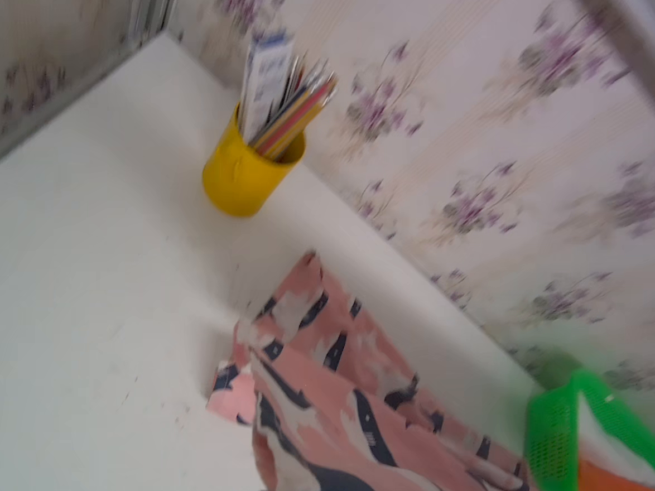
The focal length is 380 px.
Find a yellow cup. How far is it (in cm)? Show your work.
Position in the image: (242, 176)
Edge pixels: (216, 147), (280, 181)
Size in pixels = √((280 - 216)² + (181 - 147)²) = 72 px
Actual size ≈ 8.4 cm
Distance from the camera = focal length · actual size / size in pixels = 380 · 8.4 / 72 = 44.3 cm
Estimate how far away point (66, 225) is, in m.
0.395
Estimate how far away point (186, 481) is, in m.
0.378
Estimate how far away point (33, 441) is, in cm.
32.9
